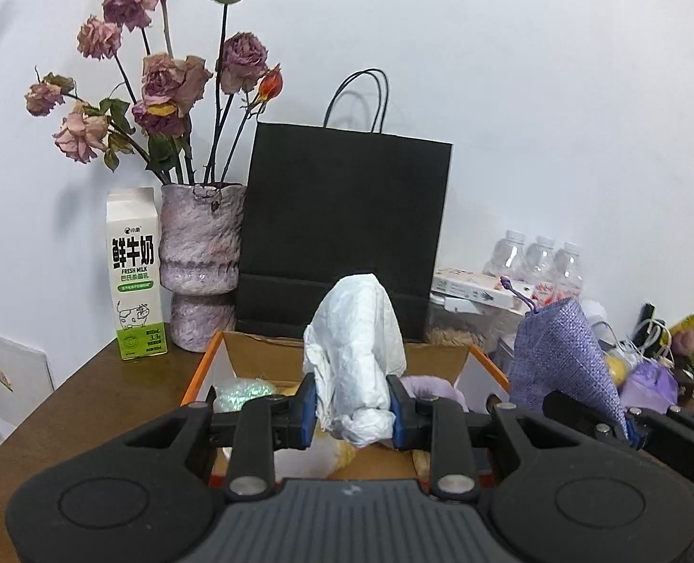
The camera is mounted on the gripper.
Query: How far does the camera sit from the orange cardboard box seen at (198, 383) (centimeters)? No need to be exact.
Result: 30 cm
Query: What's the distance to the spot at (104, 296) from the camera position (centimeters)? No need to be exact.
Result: 58 cm
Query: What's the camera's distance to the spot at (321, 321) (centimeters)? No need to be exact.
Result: 15 cm
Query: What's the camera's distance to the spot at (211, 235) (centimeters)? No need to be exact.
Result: 44 cm
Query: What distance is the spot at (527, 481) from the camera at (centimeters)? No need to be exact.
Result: 5 cm
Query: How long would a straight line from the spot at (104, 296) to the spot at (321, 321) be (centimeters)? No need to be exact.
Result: 64 cm
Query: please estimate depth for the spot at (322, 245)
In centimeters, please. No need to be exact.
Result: 45 cm
